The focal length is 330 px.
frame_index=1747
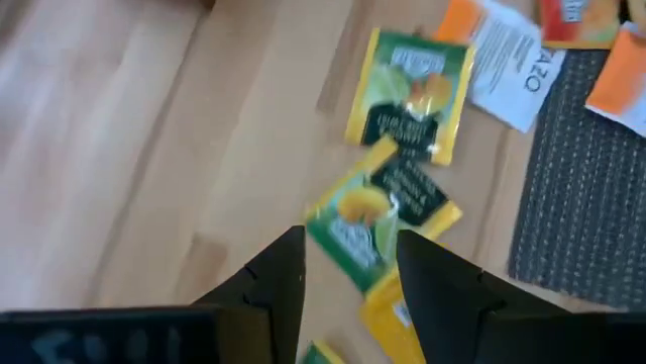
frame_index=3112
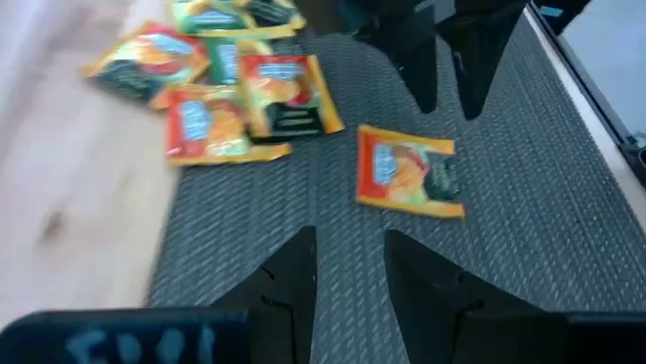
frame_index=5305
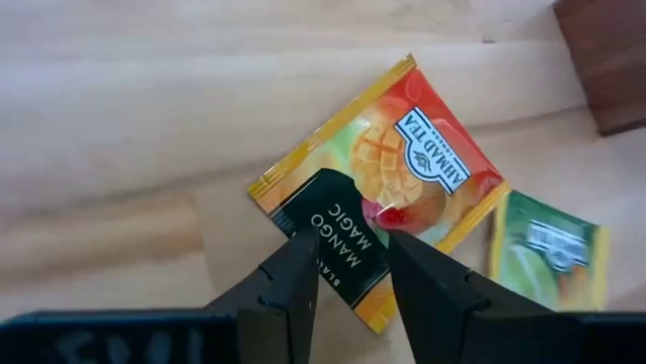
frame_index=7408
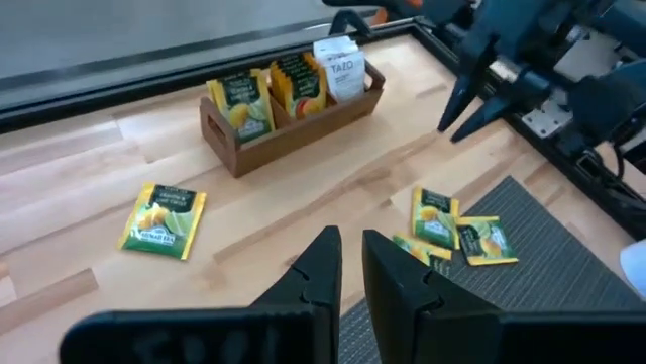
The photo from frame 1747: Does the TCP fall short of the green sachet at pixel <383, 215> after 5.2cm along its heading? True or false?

True

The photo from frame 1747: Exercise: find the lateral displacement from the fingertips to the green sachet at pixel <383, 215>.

Roughly 2.3cm right.

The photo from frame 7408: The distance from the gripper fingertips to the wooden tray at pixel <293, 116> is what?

The wooden tray at pixel <293, 116> is 32.0cm away.

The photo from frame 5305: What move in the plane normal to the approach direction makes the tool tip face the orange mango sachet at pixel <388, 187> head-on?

1.2cm right and 1.5cm up, roughly.

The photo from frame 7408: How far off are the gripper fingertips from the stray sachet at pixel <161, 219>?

Something like 28.7cm.

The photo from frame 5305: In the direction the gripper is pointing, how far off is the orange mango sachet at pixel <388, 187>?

Roughly 1.3cm.

